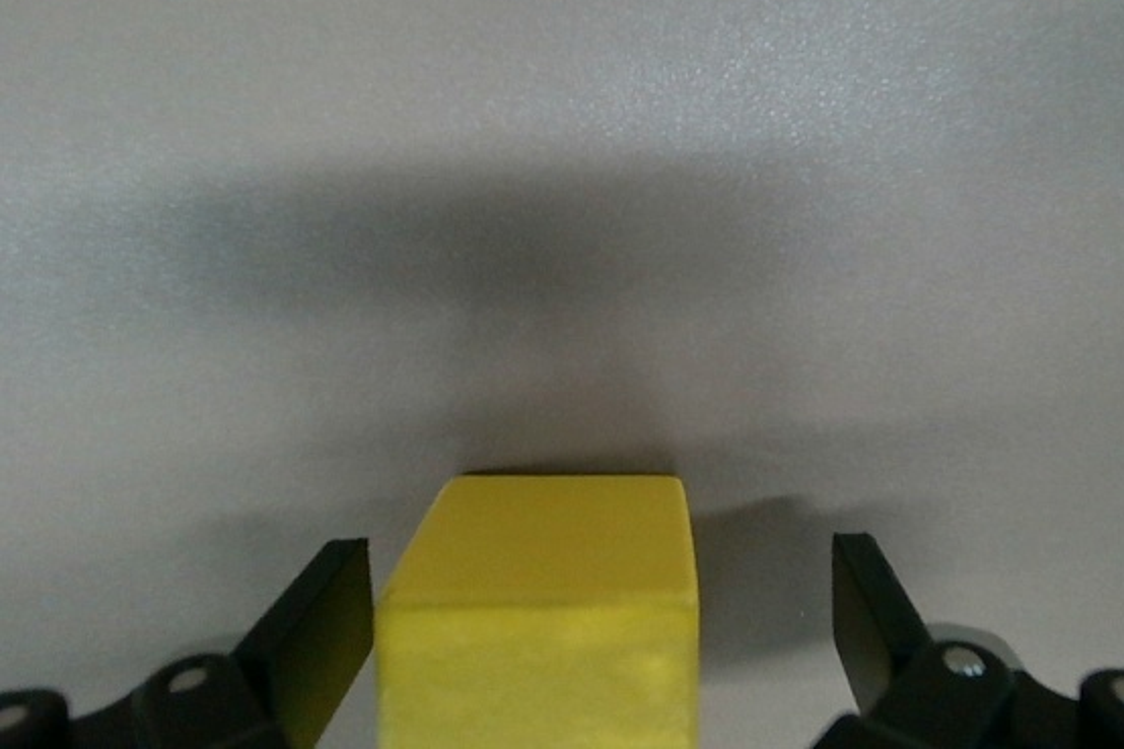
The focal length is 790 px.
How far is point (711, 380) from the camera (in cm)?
15.6
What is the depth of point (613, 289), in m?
0.15
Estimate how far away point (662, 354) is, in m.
0.15
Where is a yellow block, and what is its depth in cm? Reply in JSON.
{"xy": [538, 616], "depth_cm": 11.7}
